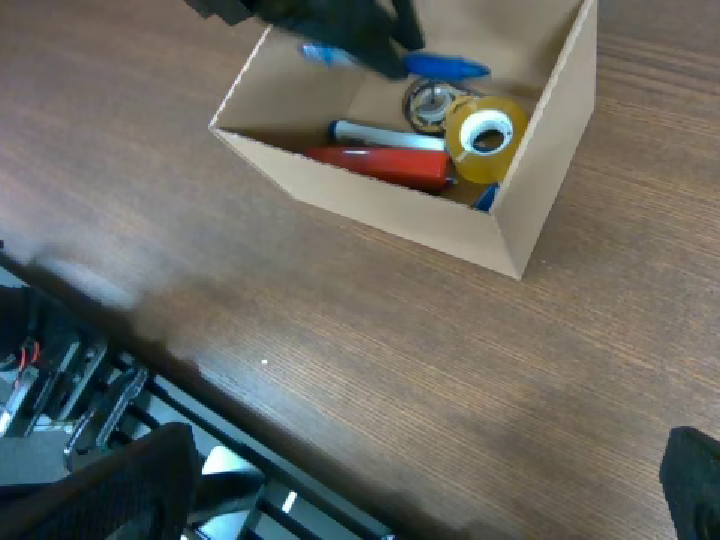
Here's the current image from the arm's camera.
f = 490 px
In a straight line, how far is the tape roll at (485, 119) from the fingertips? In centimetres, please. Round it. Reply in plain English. The distance separating the tape roll at (485, 119) from the fingertips is 26 centimetres.
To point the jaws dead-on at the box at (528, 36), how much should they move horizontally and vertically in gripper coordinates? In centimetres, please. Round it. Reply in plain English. The alignment correction needed for the box at (528, 36) in the gripper frame is 6 centimetres to the right and 8 centimetres up.
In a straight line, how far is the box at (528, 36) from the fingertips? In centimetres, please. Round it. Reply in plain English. The distance separating the box at (528, 36) from the fingertips is 27 centimetres.
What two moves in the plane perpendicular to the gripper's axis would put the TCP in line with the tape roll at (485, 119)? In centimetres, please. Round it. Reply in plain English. The sideways and vertical offset from the gripper's axis to the tape roll at (485, 119) is 3 centimetres to the right and 3 centimetres up.
